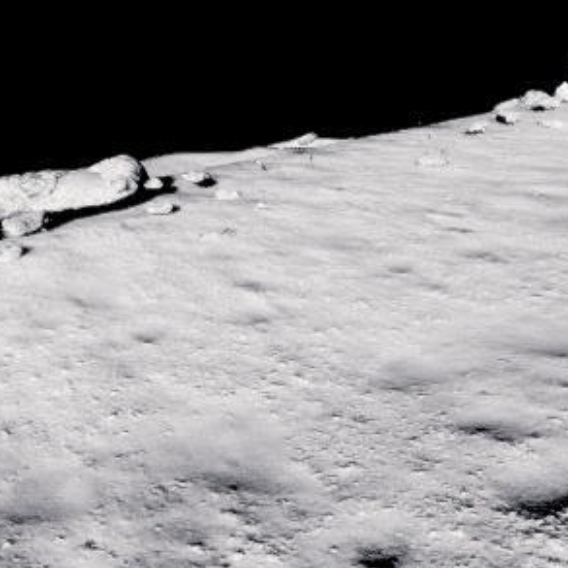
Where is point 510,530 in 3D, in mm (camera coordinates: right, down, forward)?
(1562, 1747, 4529)

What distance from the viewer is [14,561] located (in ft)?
13.7

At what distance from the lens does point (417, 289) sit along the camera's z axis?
906 centimetres

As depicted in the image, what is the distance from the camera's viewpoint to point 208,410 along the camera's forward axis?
627 centimetres

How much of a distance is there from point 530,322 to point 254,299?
3.49 m

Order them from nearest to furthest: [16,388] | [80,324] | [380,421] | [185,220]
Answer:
[380,421], [16,388], [80,324], [185,220]

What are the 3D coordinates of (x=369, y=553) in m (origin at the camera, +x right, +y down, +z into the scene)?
(0.57, 1.88, 4.32)

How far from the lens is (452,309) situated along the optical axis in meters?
8.53

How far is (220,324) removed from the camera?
7.95m

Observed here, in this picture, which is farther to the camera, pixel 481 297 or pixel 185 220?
pixel 185 220

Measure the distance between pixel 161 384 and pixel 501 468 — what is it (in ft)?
11.2

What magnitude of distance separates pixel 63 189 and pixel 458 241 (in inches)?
293

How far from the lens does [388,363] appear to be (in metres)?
7.27

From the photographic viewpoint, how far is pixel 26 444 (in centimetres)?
566

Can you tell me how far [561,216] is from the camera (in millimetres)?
11892

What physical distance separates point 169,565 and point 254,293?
5.00 m

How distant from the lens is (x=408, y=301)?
28.6ft

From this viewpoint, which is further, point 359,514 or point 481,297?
point 481,297

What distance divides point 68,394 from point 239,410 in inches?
73.4

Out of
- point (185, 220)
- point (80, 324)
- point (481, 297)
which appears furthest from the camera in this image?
point (185, 220)

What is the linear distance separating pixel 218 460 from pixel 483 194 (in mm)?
9615

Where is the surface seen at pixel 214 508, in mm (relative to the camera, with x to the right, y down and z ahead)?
(-571, 1793, 4805)

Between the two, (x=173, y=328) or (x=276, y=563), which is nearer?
(x=276, y=563)
